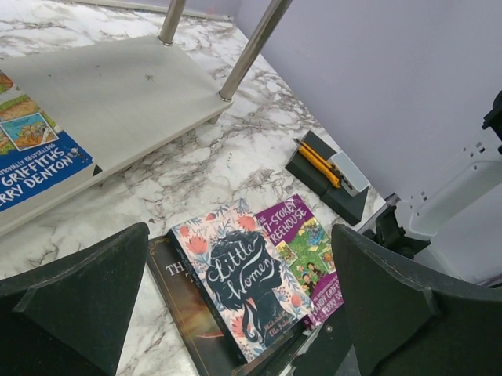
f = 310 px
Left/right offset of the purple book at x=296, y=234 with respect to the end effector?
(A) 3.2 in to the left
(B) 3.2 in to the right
B
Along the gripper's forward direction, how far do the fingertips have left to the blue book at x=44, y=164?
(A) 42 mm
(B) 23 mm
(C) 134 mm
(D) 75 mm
C
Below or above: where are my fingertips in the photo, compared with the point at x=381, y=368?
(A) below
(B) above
B
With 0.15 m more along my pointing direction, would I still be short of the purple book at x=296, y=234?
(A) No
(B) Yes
B
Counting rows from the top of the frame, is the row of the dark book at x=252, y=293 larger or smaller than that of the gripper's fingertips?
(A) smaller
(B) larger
B
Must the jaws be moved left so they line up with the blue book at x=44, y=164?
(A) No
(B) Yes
B
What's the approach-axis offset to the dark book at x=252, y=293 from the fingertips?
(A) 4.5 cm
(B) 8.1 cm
B
